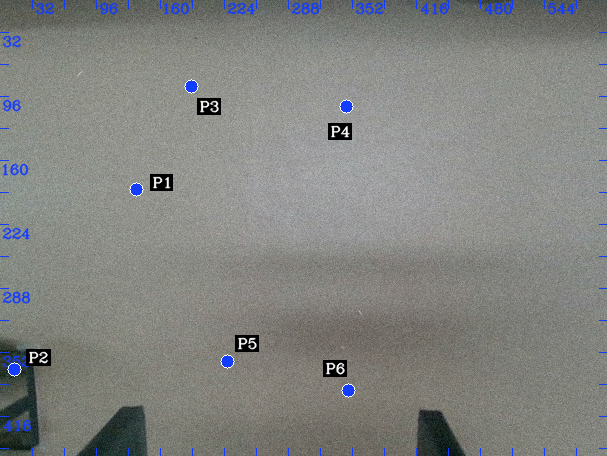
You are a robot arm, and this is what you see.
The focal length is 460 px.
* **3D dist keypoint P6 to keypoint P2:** 17.1 inches
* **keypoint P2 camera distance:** 23.6 inches
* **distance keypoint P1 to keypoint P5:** 9.5 inches
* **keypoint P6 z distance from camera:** 22.2 inches
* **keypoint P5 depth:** 22.7 inches
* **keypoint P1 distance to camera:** 22.7 inches
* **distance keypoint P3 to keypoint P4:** 7.4 inches
